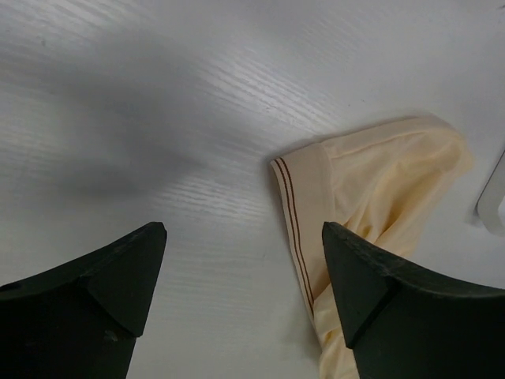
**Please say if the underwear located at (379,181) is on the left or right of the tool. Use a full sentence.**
Horizontally, the underwear located at (379,181) is offset from the gripper to the right.

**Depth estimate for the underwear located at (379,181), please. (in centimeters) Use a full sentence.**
By my estimate, the underwear located at (379,181) is 23.3 cm from the camera.

